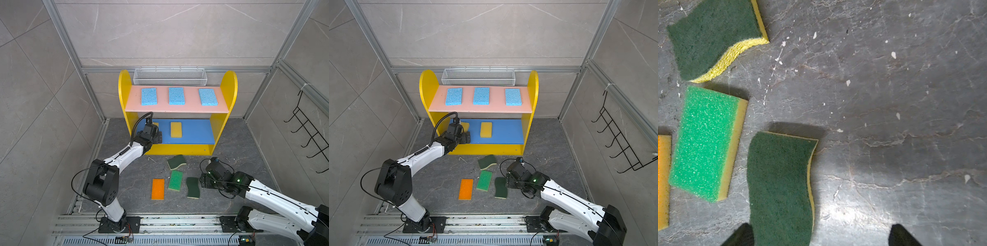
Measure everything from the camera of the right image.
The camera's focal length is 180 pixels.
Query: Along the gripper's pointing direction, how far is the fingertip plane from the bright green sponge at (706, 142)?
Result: About 0.117 metres
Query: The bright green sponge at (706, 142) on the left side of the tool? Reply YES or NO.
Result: YES
